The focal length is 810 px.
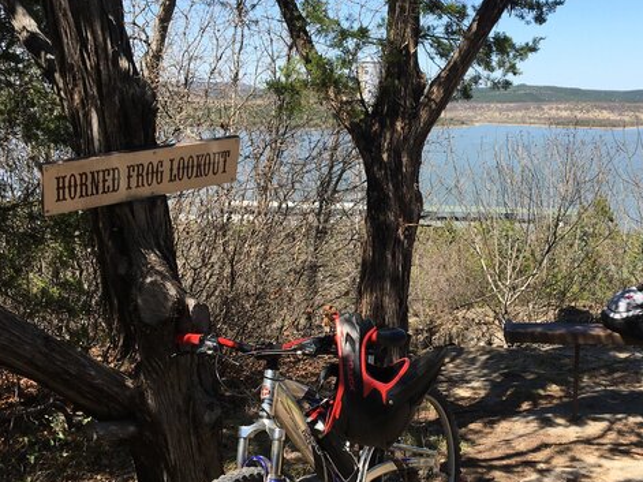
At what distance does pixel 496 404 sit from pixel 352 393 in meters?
3.49

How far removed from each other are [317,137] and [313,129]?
0.33 ft

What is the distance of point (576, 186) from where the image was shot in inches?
404

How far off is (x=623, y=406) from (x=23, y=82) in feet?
16.0

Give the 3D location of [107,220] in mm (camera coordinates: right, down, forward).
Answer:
(-798, -73, 3156)

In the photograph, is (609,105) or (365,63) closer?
(365,63)

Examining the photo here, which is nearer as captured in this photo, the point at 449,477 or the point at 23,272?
the point at 449,477

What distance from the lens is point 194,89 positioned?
7229 mm

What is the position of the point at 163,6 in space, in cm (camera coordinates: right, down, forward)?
(-134, -200, 725)

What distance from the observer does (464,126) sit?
9874 millimetres

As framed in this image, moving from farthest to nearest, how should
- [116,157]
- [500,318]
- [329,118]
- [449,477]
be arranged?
[500,318] > [329,118] > [449,477] > [116,157]

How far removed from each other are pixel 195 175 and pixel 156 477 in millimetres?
1245

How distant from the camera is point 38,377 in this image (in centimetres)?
292

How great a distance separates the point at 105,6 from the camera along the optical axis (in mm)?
3187

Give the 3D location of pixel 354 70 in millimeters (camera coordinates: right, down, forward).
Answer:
(221, -1114, 5389)

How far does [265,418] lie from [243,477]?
0.24 metres

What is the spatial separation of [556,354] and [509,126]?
4.70 meters

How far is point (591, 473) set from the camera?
485 cm

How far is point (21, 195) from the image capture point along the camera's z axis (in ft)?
18.5

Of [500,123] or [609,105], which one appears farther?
[609,105]

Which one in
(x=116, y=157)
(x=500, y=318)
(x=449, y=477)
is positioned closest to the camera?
(x=116, y=157)

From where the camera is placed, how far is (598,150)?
10.7m

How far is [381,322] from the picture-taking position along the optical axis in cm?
569
